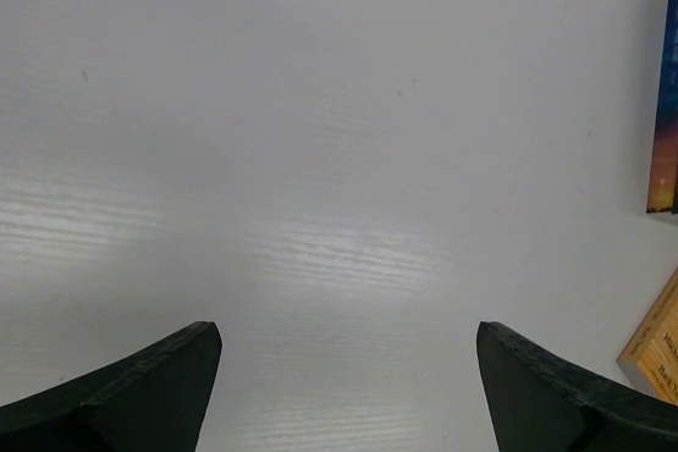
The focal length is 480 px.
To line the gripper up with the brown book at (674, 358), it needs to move 28.6 centimeters to the right.
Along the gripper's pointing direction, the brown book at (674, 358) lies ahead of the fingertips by 13.1 centimeters.
